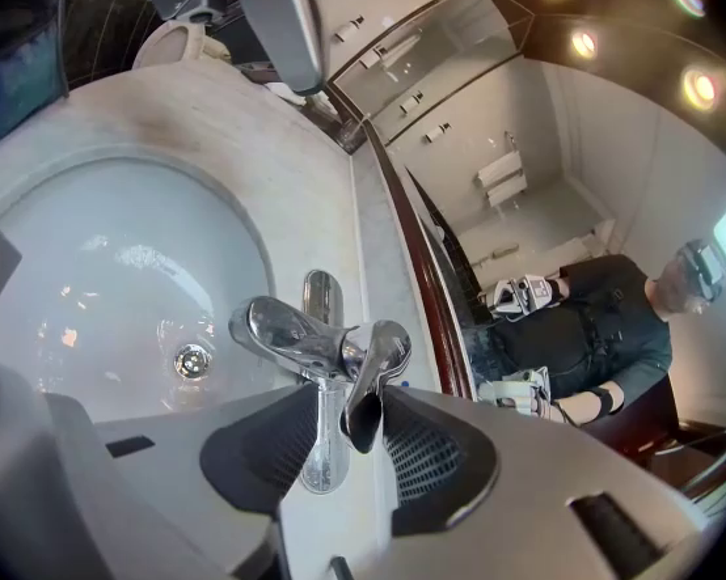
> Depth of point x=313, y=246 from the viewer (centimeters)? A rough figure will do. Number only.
31
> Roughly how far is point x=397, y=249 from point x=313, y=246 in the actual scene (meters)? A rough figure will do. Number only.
0.14
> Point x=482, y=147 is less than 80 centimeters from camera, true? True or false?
False.
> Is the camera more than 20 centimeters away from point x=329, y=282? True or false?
True.
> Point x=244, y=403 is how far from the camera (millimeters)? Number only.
73
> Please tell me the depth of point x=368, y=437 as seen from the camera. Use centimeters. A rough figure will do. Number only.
9
